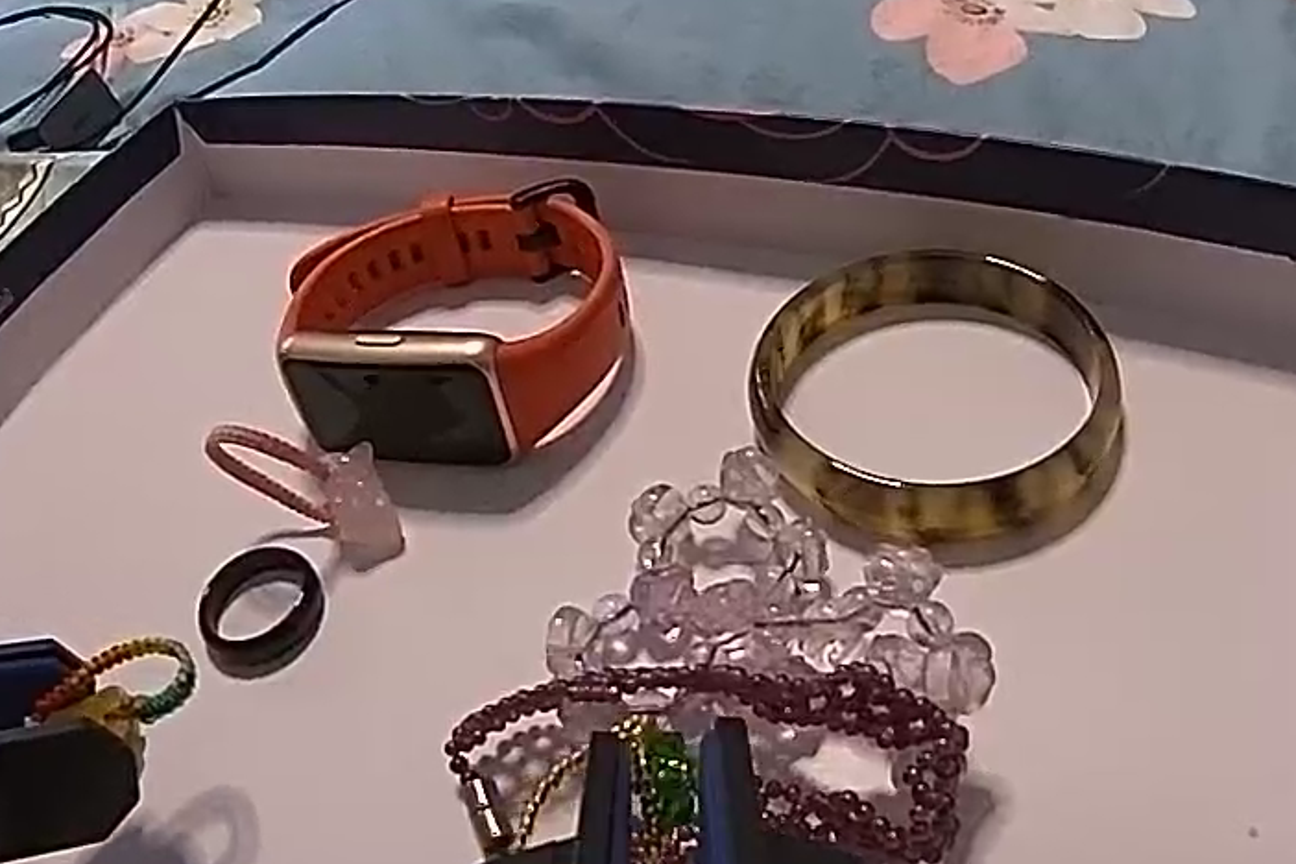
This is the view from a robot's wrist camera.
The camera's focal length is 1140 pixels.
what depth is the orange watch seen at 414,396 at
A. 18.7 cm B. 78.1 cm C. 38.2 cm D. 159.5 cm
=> A. 18.7 cm
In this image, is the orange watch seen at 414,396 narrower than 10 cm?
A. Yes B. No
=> A. Yes
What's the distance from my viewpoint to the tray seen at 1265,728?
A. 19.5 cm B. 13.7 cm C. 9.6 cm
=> B. 13.7 cm
